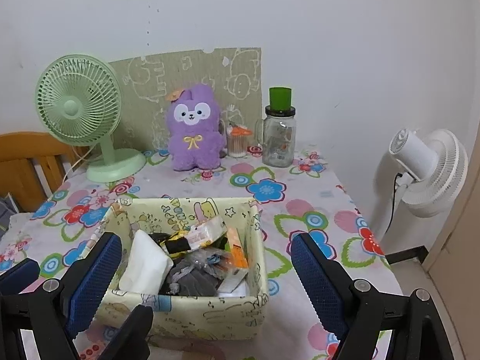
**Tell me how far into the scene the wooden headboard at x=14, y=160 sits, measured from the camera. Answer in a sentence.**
Measured from the camera, the wooden headboard at x=14, y=160 is 74.8 centimeters away.

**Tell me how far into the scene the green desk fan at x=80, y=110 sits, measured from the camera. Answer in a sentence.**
Measured from the camera, the green desk fan at x=80, y=110 is 43.9 centimeters away.

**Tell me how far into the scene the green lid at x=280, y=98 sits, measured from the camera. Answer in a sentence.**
Measured from the camera, the green lid at x=280, y=98 is 49.3 centimeters away.

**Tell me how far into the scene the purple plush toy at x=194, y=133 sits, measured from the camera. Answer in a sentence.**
Measured from the camera, the purple plush toy at x=194, y=133 is 56.1 centimeters away.

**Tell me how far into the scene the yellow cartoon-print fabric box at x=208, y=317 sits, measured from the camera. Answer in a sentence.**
Measured from the camera, the yellow cartoon-print fabric box at x=208, y=317 is 18.4 centimeters away.

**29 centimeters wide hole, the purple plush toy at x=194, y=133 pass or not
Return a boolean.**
true

